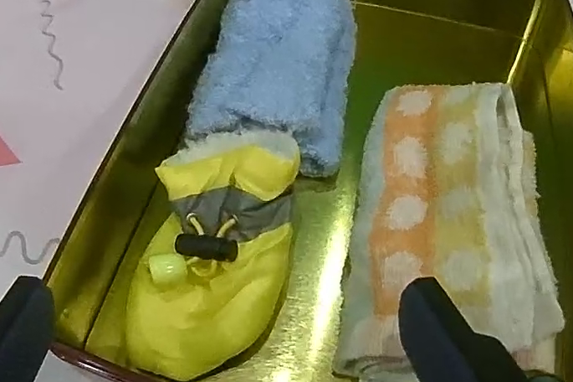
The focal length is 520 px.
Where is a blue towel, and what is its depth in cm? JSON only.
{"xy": [278, 69], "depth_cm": 21.0}
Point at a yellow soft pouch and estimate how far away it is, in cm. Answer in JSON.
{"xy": [198, 311], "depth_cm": 16.2}
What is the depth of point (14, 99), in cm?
25.6
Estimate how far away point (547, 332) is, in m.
0.13
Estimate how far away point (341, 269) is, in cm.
18.7
